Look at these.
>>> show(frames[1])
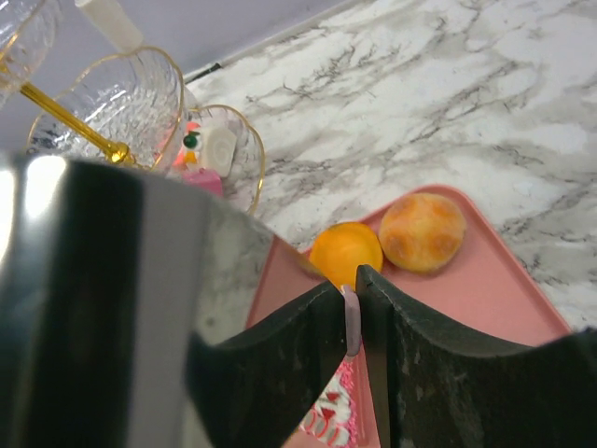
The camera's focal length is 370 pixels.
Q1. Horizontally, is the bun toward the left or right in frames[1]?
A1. right

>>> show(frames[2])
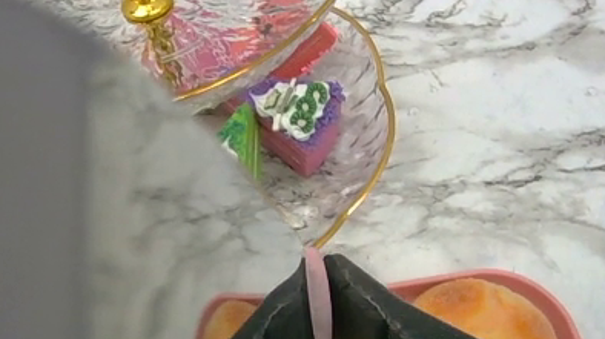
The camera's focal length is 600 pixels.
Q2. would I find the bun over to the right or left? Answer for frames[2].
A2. right

